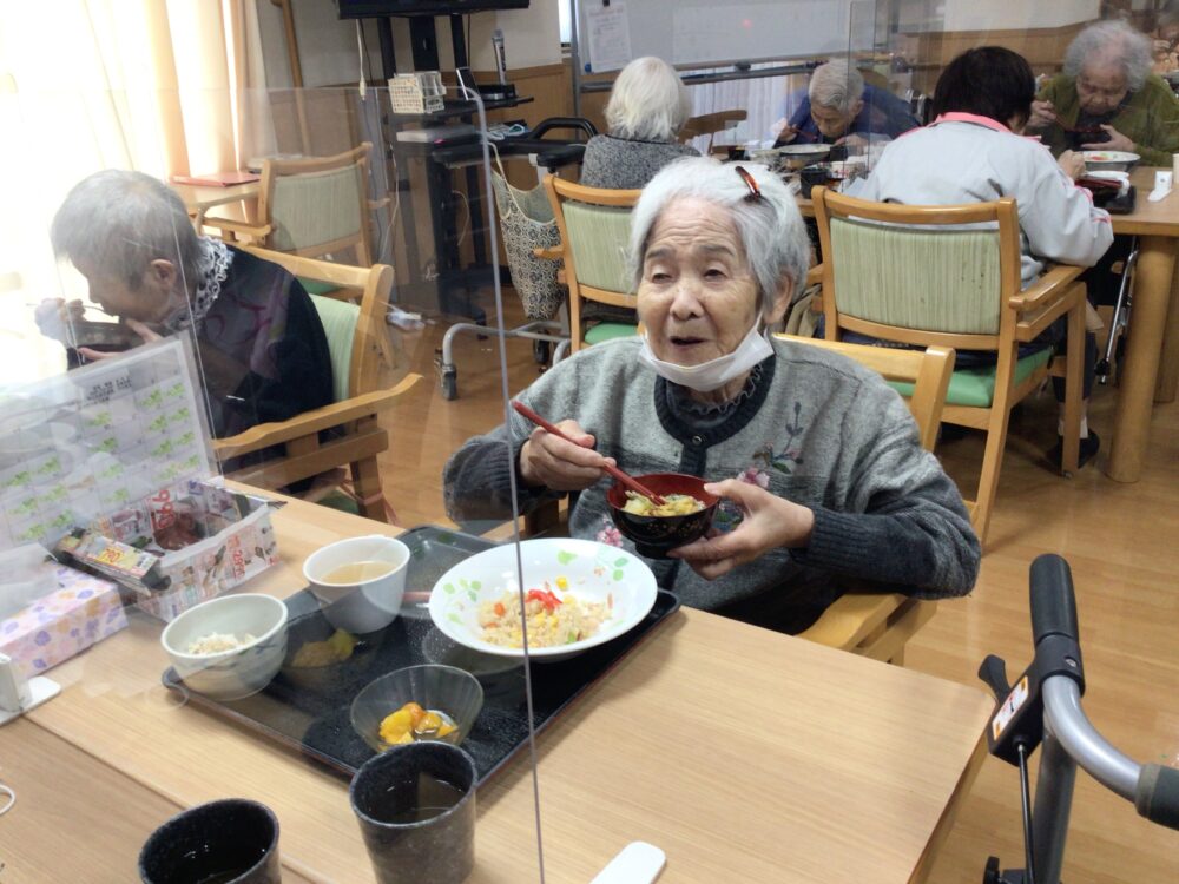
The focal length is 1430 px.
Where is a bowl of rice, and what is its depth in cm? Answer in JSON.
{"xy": [550, 599], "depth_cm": 142.1}
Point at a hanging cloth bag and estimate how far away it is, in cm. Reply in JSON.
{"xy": [526, 238], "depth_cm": 307.8}
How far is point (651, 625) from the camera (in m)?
1.39
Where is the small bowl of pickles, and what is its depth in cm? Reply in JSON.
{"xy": [417, 706], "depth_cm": 123.4}
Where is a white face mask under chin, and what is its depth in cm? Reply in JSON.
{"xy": [712, 367], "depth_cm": 165.6}
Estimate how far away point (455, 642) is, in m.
1.31
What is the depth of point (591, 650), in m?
1.35
